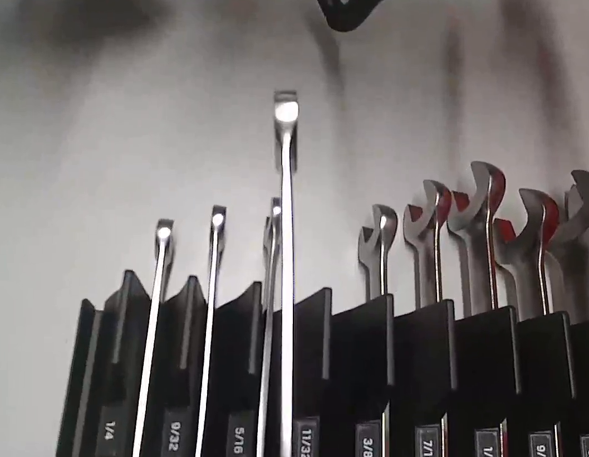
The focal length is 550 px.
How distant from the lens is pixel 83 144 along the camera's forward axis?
8.48 inches

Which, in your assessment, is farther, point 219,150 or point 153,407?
point 219,150

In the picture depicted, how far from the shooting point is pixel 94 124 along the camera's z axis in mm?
221

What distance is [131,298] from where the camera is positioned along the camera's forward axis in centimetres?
14.8

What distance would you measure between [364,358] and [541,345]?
55 millimetres

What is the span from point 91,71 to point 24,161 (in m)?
0.05

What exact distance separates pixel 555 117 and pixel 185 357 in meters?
0.20

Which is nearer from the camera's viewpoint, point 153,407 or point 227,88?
point 153,407

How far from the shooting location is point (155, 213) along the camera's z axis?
0.20 m

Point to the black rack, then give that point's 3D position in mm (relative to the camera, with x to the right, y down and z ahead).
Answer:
(545, 348), at (76, 34, 158)

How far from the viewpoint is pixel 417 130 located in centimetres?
23.8

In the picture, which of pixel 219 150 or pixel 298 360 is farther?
pixel 219 150

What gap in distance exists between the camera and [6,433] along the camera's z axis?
0.520 ft

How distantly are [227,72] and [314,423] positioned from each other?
157mm

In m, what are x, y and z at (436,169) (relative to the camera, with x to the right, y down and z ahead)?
(0.058, -0.026, 0.230)

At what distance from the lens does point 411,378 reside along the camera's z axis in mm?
157

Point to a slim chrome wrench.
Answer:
(286, 253)

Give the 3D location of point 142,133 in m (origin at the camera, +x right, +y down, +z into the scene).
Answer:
(-0.060, -0.039, 0.221)

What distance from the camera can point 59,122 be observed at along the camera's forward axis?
0.22 m
